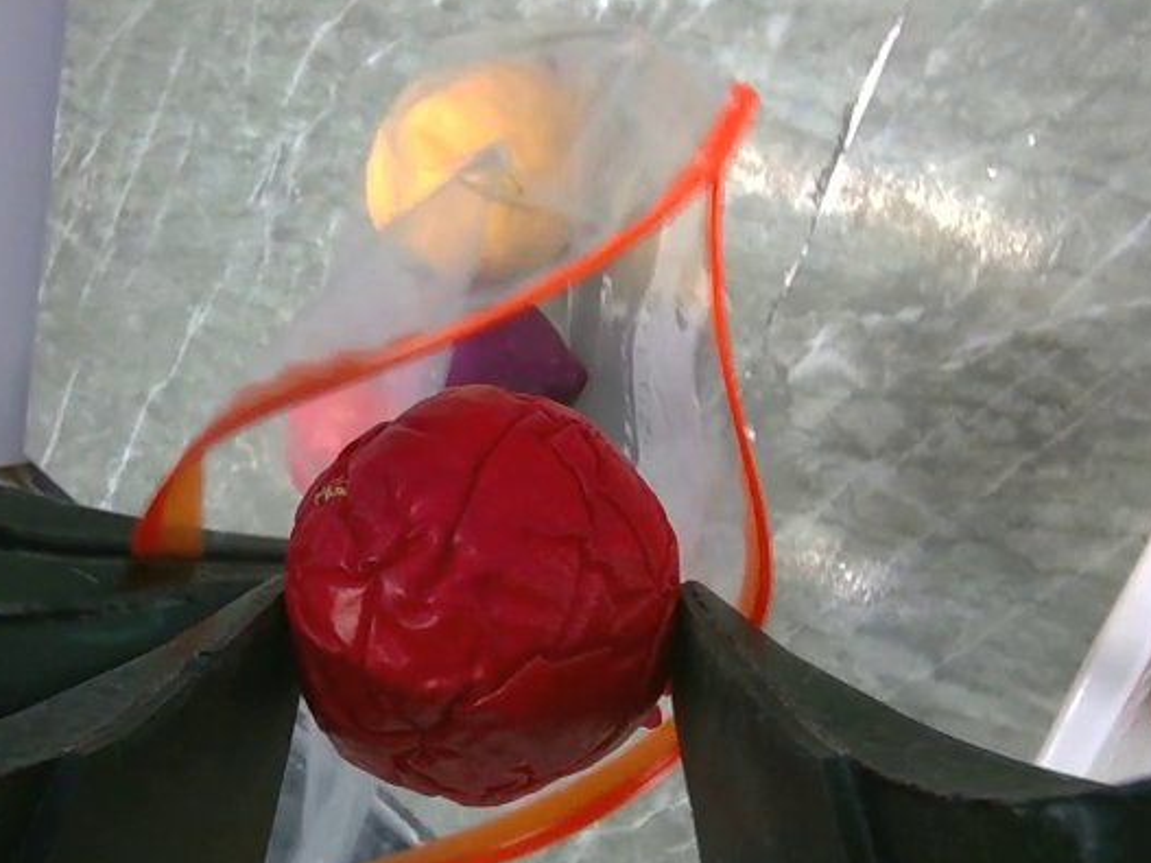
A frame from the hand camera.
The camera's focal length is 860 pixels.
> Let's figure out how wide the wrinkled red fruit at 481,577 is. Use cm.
5.9 centimeters
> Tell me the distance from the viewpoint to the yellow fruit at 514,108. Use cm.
34.5 centimeters
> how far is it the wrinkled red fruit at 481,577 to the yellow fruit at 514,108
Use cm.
28.3 centimeters
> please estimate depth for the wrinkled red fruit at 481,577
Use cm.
11.7 centimeters
